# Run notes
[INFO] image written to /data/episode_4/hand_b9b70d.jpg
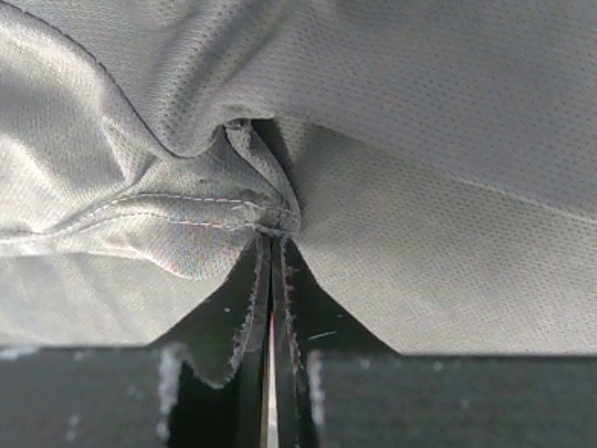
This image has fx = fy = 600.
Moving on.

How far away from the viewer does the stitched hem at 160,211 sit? The depth is 16.2cm.
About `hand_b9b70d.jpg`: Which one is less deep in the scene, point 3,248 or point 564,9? Point 564,9 sits closer.
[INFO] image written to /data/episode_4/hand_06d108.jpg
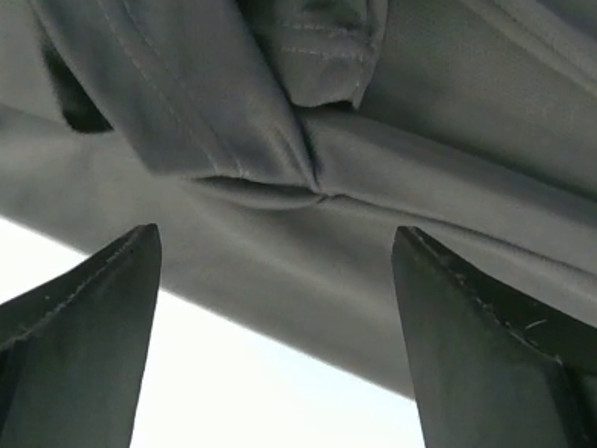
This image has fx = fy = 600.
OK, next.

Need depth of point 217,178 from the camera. The camera is 19.1cm from point 217,178.
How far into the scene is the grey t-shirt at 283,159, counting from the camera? That's 17.7cm.
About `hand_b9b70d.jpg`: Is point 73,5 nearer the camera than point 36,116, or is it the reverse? Going with point 73,5.
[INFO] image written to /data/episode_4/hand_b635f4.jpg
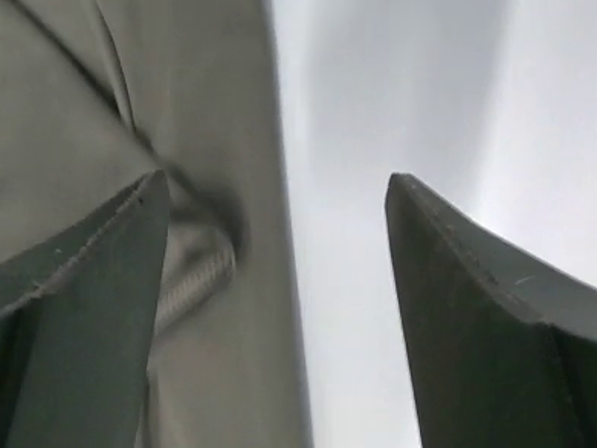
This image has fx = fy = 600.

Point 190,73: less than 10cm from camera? no
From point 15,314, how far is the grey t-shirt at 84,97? It's about 19.0cm.
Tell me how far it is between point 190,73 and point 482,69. Approximately 11.0cm.
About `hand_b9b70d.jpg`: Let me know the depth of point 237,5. It's 12.6cm away.
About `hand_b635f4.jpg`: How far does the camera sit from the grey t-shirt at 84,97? Roughly 24.3cm from the viewpoint.
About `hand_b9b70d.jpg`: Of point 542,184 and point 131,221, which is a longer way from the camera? The more distant is point 131,221.
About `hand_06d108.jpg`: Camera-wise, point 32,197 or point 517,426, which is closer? Should be point 517,426.
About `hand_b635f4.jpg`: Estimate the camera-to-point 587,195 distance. Around 20.9cm.
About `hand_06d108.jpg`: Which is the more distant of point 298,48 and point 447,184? The more distant is point 447,184.
